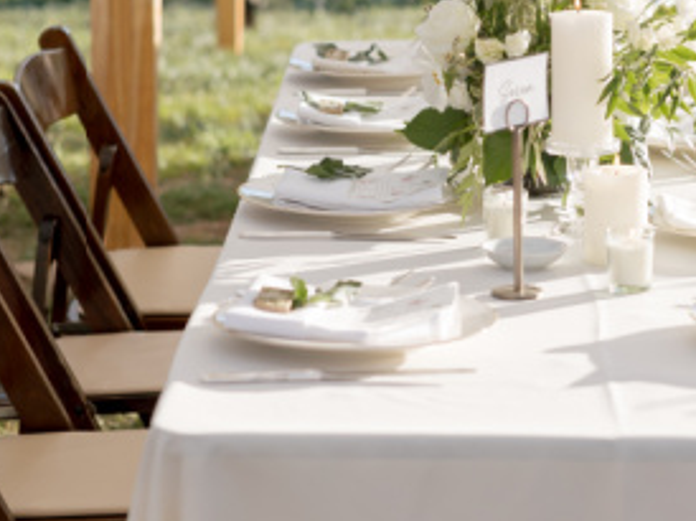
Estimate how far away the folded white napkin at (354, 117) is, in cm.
364.9
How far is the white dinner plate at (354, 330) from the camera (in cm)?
219.3
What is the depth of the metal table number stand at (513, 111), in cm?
236.9
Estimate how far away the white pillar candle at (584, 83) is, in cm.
257.2
